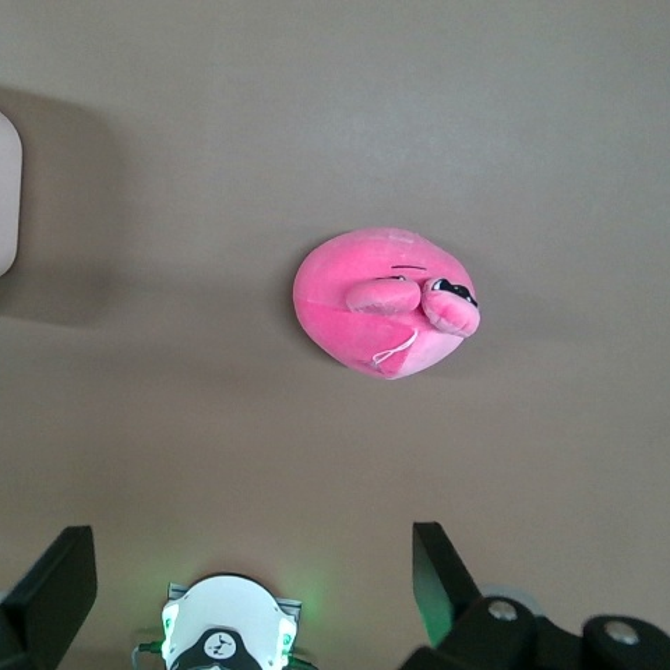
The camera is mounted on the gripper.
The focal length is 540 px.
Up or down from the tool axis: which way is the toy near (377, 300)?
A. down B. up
B
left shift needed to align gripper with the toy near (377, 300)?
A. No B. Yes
A
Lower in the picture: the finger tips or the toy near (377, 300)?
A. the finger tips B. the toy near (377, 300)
A
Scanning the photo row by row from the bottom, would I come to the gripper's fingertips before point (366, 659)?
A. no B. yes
A
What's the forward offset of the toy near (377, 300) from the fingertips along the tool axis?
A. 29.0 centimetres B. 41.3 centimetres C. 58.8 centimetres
A
